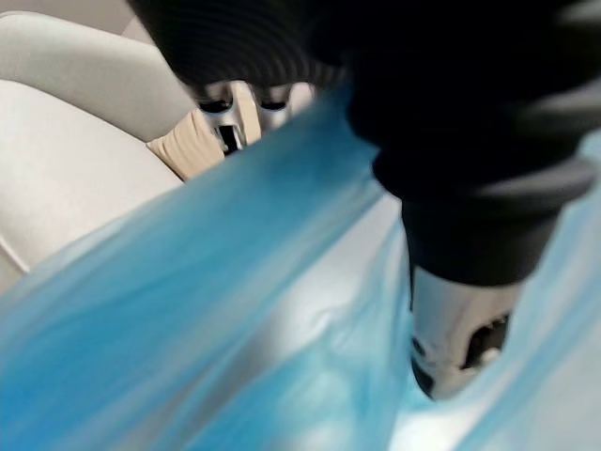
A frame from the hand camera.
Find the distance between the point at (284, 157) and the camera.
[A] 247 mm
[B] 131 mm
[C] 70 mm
[B] 131 mm
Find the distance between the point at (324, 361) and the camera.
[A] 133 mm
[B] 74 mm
[A] 133 mm
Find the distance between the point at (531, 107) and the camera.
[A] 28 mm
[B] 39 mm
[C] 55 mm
[B] 39 mm
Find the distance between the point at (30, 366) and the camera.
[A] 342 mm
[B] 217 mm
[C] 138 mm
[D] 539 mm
[C] 138 mm
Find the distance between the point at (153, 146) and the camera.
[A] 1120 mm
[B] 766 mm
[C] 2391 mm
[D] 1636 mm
[B] 766 mm
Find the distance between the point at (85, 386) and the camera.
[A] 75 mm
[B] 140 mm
[B] 140 mm
